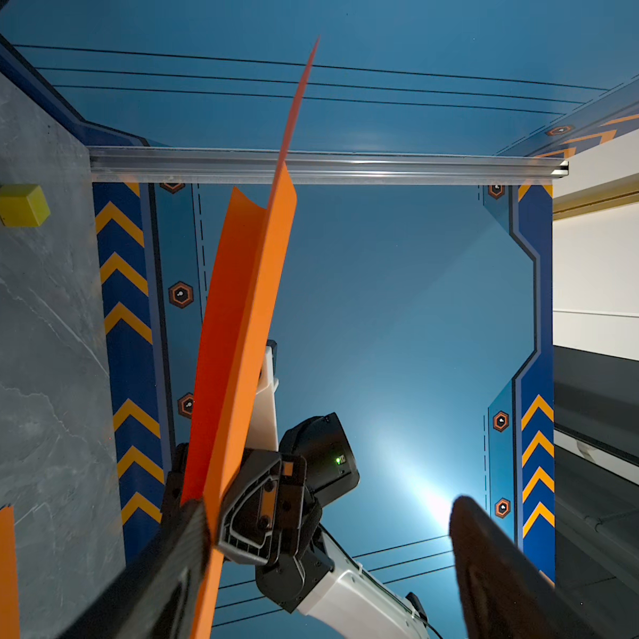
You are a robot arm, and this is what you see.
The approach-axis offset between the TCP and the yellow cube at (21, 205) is 11 inches.
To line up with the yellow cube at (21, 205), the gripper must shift left.
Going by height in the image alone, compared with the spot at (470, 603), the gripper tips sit higher.
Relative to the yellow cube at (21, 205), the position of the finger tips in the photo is lower.
